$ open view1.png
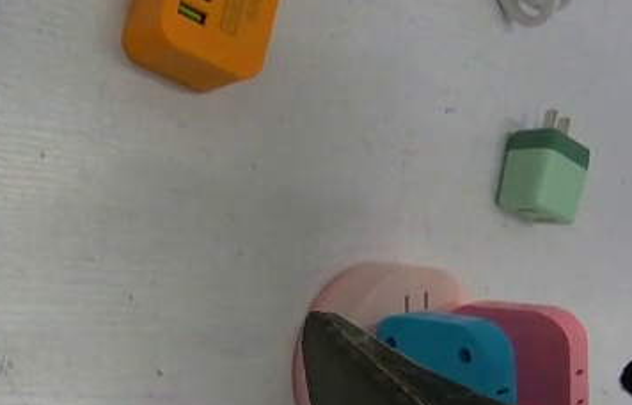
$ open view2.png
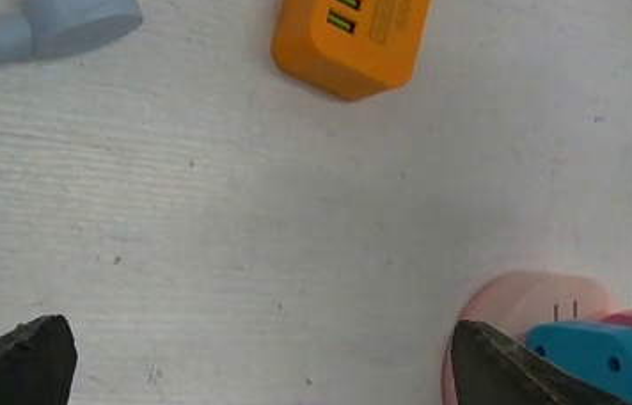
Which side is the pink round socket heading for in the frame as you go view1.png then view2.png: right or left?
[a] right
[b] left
a

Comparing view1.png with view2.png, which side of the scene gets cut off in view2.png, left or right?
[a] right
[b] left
a

